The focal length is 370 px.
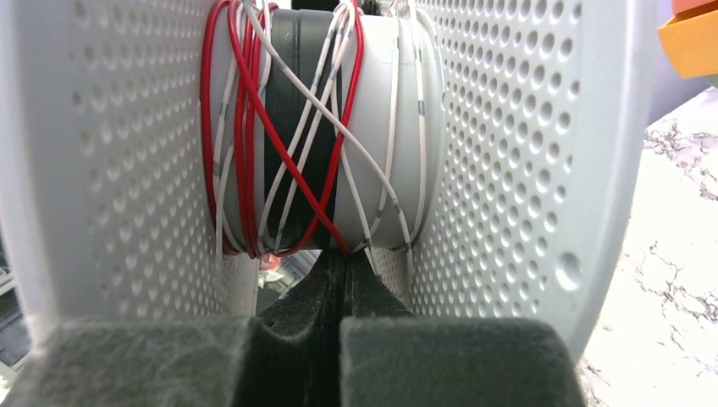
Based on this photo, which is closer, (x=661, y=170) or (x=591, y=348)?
(x=591, y=348)

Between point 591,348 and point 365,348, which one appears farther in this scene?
point 591,348

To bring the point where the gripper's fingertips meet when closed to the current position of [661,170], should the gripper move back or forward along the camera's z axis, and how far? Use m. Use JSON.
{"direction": "forward", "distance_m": 0.380}

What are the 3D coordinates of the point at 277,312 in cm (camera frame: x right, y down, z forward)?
(-1.8, 2.3, 8.0)

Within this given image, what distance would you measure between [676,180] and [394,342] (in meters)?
0.638

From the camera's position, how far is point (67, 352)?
31 millimetres

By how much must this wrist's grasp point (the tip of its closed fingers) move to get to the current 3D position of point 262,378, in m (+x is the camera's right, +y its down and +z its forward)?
(-0.005, -0.001, -0.111)

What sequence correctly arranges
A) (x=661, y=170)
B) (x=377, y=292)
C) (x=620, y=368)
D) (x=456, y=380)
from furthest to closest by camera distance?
(x=661, y=170) > (x=620, y=368) > (x=377, y=292) > (x=456, y=380)

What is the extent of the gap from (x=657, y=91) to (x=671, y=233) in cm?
34.5

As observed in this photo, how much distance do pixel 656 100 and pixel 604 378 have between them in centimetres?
53.7

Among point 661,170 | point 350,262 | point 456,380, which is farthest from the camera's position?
point 661,170

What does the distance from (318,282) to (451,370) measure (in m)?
0.073

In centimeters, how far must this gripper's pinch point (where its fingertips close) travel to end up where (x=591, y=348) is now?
39.4

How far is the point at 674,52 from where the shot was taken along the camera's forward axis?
0.474 m

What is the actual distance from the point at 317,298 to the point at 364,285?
15 mm

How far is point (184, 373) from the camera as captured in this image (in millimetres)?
30

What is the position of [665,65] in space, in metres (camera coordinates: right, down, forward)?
(0.526, -0.243, 0.628)

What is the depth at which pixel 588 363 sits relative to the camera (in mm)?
396

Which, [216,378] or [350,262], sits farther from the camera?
[350,262]

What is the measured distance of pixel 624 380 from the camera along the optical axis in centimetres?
35.9

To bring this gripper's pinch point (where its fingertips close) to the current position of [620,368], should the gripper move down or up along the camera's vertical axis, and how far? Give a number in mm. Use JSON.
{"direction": "down", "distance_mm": 146}

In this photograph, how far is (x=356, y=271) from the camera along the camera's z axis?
10.9 cm

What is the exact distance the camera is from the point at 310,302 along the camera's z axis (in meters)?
0.087

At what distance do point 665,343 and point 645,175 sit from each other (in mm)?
288

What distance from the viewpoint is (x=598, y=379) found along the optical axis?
37.6 cm

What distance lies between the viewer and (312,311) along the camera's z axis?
81 mm

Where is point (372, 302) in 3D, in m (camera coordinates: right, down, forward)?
(0.003, 0.023, 0.086)
